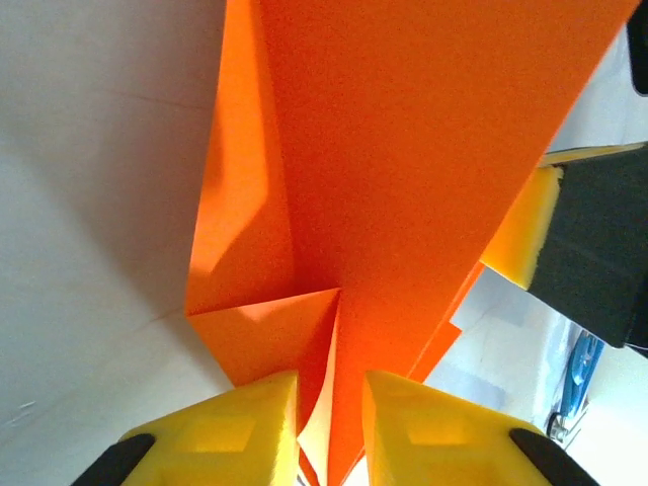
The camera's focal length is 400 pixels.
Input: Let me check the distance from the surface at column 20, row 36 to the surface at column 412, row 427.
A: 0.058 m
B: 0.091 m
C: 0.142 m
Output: B
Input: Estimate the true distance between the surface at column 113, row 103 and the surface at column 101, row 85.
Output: 0.004 m
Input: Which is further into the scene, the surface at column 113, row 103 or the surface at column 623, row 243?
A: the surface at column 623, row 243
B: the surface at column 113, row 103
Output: A
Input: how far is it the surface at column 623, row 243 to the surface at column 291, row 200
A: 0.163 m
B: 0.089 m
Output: B
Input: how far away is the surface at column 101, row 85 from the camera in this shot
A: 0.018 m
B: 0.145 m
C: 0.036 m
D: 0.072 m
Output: D
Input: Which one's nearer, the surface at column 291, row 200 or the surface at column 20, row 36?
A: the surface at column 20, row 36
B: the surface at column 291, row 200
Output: A
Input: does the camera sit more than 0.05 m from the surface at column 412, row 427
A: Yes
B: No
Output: A
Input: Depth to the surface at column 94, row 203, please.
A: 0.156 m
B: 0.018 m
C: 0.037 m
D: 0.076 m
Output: D
